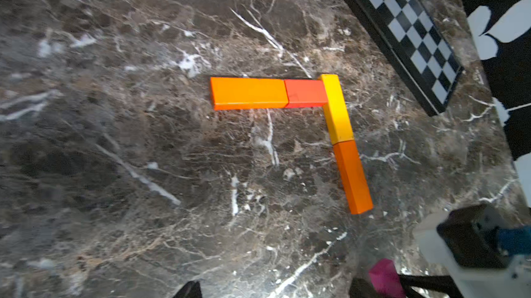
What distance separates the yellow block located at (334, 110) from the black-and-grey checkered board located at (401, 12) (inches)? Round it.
About 10 inches.
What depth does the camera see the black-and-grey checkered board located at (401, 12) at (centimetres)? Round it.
Estimated at 36 centimetres.
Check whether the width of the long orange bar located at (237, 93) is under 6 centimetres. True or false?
true
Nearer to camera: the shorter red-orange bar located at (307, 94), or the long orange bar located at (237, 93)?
I'd say the long orange bar.
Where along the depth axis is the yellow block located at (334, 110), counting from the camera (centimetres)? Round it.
Its depth is about 28 centimetres.
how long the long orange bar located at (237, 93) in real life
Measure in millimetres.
88 millimetres.
